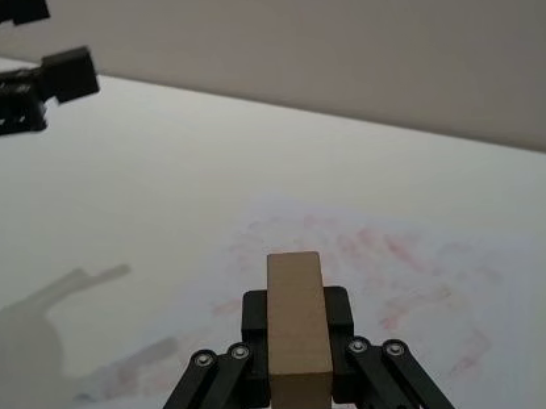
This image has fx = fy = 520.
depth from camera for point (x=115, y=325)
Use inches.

~12.6 inches

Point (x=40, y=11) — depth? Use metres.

~0.253 metres

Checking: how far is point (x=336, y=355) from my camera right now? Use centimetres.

~14.8 centimetres

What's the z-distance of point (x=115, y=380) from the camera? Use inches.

~11.2 inches

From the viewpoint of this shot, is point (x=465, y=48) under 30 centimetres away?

no

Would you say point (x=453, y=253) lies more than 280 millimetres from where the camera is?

yes

